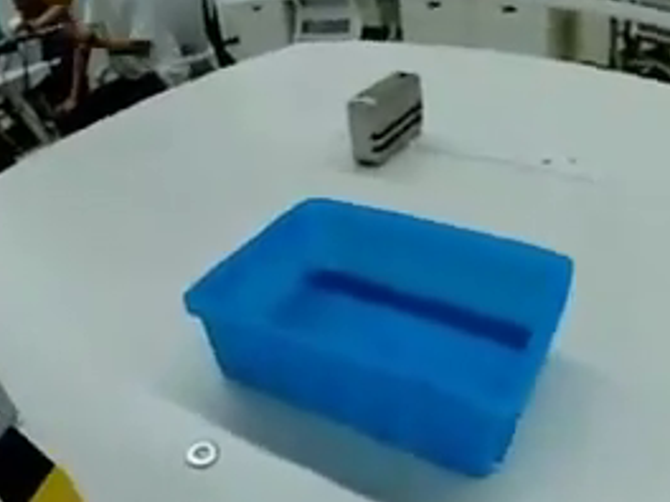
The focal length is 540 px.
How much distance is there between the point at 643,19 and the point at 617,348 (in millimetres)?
2608

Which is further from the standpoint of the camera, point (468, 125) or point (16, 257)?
point (468, 125)

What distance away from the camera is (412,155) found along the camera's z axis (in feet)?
1.716

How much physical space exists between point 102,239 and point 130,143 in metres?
0.272

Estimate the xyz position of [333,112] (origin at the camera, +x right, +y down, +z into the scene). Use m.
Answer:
(-0.001, -0.176, 0.666)

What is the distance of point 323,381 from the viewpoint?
0.764 ft

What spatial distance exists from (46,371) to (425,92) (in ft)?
1.966

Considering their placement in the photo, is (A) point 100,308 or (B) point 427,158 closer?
(A) point 100,308

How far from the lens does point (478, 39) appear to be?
2.417 m

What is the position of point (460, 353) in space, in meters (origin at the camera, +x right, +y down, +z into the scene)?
(0.068, 0.054, 0.279)

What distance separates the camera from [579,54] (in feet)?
9.671

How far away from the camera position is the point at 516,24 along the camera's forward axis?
2.275 metres

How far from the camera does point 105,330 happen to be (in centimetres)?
32.5

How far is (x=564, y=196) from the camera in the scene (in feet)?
1.427

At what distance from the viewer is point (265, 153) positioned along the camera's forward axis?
564mm

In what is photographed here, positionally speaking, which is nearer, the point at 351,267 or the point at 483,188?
the point at 351,267

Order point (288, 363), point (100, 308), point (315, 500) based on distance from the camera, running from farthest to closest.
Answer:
point (100, 308)
point (288, 363)
point (315, 500)

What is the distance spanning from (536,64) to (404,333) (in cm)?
76.5

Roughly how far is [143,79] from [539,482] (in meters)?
2.185

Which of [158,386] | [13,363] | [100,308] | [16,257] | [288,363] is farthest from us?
[16,257]

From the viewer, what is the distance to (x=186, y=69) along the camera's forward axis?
6.679ft

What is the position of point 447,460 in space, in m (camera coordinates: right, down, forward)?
(0.049, 0.089, 0.214)

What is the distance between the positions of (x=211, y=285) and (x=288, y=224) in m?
0.069
